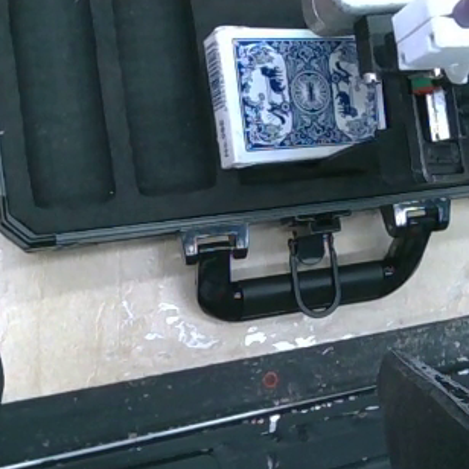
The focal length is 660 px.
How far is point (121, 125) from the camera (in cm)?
33.3
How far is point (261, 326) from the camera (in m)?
0.399
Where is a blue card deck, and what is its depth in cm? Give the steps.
Position in the image: (296, 104)
Endpoints: (212, 99), (365, 83)
Size in pixels = √((365 − 212)² + (99 − 83)²) = 154 px
True size ≈ 8.1 cm
Distance = focal length × true size ÷ size in pixels = 660 × 8.1 ÷ 154 = 34.7 cm
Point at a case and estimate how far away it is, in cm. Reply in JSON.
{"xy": [102, 8], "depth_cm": 33.4}
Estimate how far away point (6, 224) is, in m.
0.318
